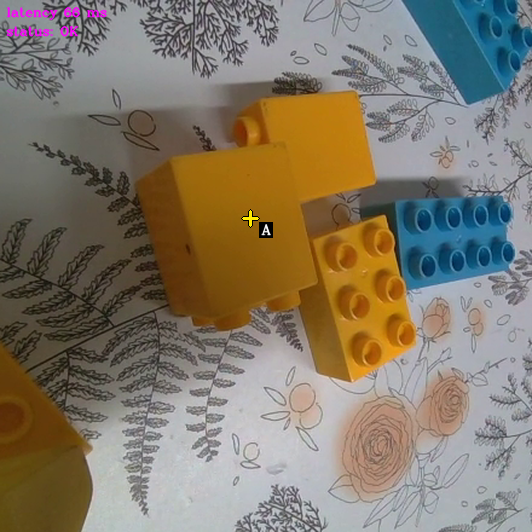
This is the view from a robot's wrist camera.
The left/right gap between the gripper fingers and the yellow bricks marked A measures 17 millimetres to the left.
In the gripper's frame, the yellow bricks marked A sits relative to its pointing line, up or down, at 37 millimetres up.
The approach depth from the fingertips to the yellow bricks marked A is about 43 millimetres.
